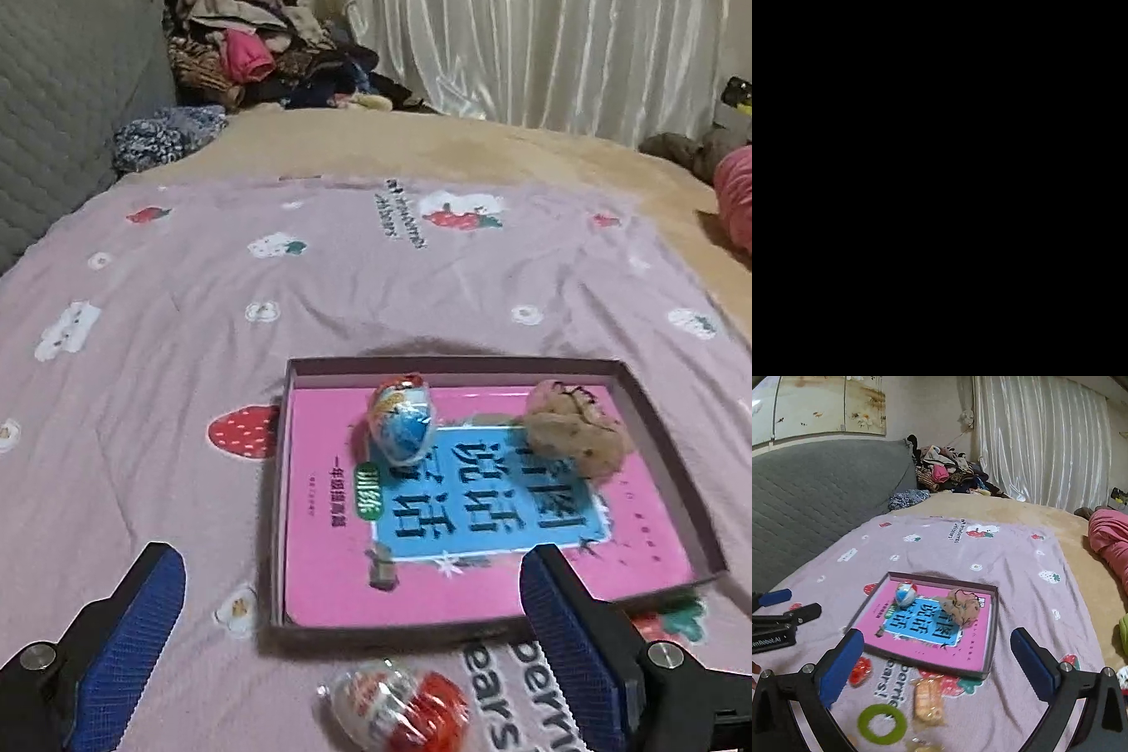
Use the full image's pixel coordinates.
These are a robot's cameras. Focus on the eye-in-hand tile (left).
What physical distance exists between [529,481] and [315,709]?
8.83 inches

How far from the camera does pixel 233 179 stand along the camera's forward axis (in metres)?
0.841

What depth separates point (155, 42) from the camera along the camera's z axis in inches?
46.73

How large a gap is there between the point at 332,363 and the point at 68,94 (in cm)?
89.4

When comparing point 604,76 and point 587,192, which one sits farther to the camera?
point 604,76

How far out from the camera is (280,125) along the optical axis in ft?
4.174

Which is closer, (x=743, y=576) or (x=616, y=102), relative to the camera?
(x=743, y=576)

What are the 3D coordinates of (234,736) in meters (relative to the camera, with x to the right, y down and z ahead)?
(-0.074, 0.190, 0.215)

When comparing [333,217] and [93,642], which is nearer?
[93,642]

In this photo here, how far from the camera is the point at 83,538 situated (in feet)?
0.975

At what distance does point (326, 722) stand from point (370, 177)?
854 mm

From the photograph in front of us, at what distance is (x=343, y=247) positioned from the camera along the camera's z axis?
0.625m

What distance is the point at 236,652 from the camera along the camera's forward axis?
10.09 inches

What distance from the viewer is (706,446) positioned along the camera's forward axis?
1.315ft

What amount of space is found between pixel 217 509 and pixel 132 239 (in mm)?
464

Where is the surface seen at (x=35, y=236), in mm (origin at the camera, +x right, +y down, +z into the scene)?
(-583, -252, 722)

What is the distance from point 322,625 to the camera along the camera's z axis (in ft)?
0.902
